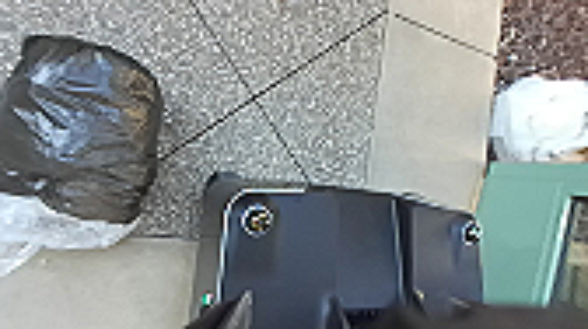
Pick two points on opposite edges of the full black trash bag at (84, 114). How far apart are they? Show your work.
Real size ~ 31.8 cm
Opposite edges: (57, 212), (103, 46)
Apparent size = sqrt((103 - 57)**2 + (212 - 46)**2) = 172 px
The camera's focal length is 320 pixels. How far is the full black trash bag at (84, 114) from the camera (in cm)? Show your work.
Depth = focal length * real size / apparent size = 320 * 31.8 / 172 = 59.2 cm
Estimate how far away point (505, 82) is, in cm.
141.1
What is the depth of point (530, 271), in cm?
102.6
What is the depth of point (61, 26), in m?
0.693
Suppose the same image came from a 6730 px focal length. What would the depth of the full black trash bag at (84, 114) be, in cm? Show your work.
Depth = focal length * real size / apparent size = 6730 * 31.8 / 172 = 1244.3 cm
